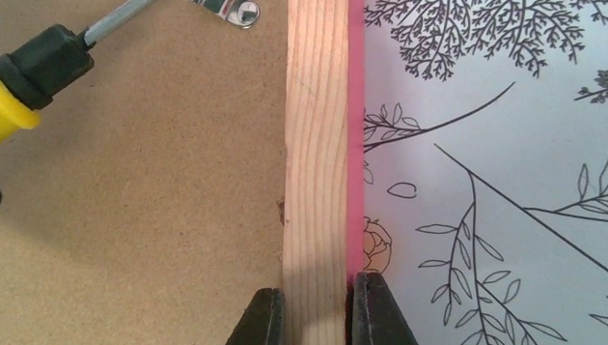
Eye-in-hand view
### how far is pixel (571, 31) from pixel (452, 251) in real life
Give it in centimetres. Tell me briefly.
My estimate is 5.7 cm.

### Looking at this photo, what's the depth of pixel (130, 75)? Give it in centimetres. Tell me briefly.
It's about 12.2 cm away.

### Less than 30 cm from the camera: is that where pixel (1, 255) is? Answer yes or no.
Yes.

### Measured from the camera, is pixel (571, 31) farther than pixel (194, 43)? Answer yes or no.
No.

### i need the depth for pixel (452, 251)
Give it in centimetres. Tell me briefly.
That's 9.9 cm.

### Estimate the camera's range to pixel (437, 297). Give it in centimetres. Tell me briefly.
Roughly 9.9 cm from the viewpoint.

